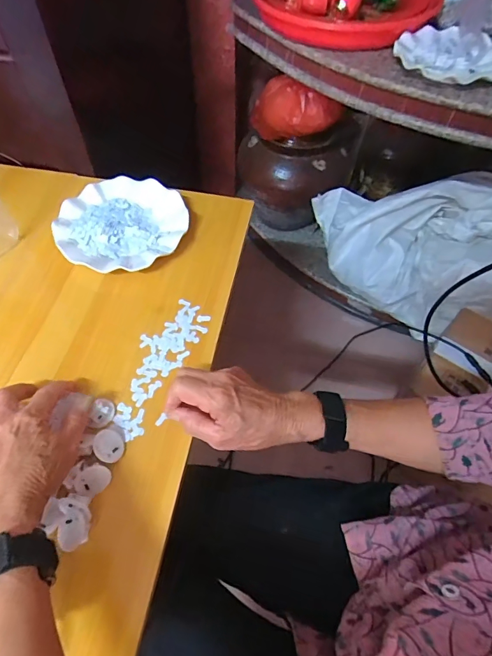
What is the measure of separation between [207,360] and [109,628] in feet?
0.870

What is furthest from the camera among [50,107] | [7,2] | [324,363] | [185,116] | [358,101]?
[185,116]

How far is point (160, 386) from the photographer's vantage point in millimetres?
451

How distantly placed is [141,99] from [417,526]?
1206 mm

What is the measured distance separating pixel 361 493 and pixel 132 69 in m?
1.140

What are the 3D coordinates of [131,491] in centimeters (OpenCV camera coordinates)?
(-11.5, 16.5, 39.8)

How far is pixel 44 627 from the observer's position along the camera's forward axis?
0.809 ft

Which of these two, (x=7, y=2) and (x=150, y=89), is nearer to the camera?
(x=7, y=2)

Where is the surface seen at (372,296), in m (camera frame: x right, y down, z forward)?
(0.310, -0.077, 0.995)

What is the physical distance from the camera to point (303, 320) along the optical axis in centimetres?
113.2

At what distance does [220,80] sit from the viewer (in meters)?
1.048

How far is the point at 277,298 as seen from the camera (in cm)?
116.6

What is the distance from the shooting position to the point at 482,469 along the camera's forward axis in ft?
1.250

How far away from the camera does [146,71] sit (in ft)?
3.467

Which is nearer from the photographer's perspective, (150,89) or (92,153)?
(150,89)

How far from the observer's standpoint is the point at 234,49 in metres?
0.952

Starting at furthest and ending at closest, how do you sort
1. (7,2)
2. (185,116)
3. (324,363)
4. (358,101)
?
(185,116) > (324,363) > (358,101) > (7,2)

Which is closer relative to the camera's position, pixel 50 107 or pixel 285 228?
pixel 50 107

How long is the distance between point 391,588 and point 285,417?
185 mm

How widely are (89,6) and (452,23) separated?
78.4cm

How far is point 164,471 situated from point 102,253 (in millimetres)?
308

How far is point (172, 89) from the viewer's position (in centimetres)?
109.2

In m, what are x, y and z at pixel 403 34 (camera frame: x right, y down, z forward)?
(0.270, -0.506, 0.701)
